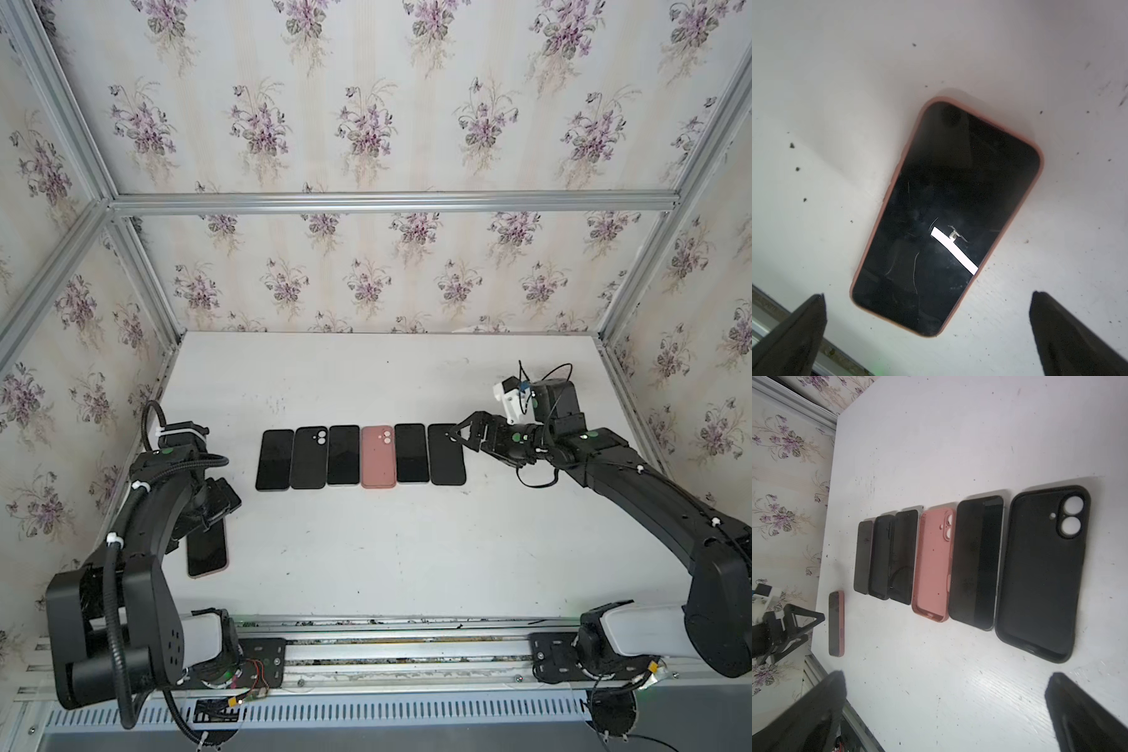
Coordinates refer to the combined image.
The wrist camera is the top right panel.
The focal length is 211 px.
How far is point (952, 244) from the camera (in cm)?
13.3
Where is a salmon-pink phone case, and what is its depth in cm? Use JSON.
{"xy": [1039, 161], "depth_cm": 11.4}
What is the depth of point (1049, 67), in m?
0.112
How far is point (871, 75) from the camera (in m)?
0.120
